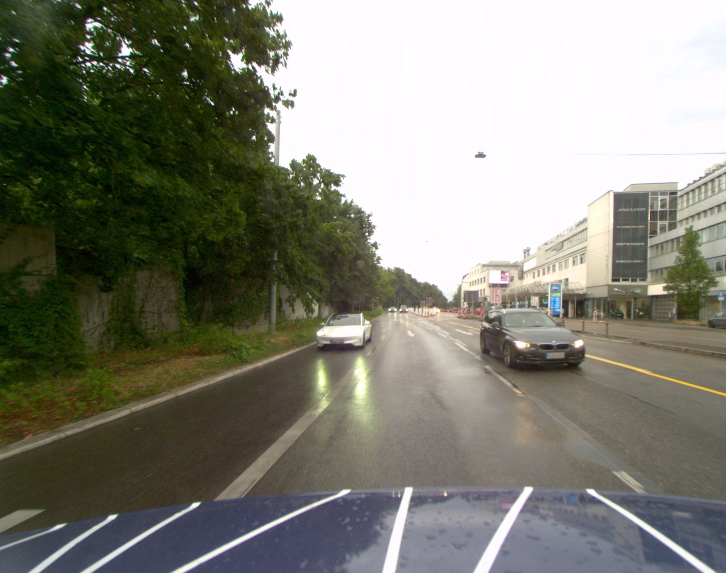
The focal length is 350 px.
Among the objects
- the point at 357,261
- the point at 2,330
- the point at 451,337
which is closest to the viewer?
the point at 2,330

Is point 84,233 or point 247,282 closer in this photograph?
point 84,233

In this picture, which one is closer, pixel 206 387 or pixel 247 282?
pixel 206 387

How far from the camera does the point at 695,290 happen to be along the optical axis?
1240 inches

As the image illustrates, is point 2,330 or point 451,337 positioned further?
point 451,337

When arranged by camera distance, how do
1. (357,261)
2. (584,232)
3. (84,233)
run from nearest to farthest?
(84,233) → (357,261) → (584,232)

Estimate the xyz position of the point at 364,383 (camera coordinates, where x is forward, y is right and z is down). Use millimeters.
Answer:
(7949, 100, 2207)

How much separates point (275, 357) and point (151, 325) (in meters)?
4.06

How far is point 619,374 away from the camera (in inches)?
292

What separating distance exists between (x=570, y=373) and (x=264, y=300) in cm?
1505

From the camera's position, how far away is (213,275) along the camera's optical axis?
14921 millimetres

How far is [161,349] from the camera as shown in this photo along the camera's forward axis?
1225 centimetres

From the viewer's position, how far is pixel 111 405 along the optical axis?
656cm

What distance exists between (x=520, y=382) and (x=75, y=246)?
12711 mm

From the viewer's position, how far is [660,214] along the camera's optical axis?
4656 centimetres

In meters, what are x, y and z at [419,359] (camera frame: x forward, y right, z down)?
(11.05, 1.88, 2.33)

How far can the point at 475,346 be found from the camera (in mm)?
13575

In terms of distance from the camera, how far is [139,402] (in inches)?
273

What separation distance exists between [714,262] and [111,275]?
58.0 meters

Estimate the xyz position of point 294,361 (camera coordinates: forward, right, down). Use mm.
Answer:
(12223, -2187, 2555)

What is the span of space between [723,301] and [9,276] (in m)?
53.5

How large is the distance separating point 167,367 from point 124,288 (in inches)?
156

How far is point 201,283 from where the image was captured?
17.0m
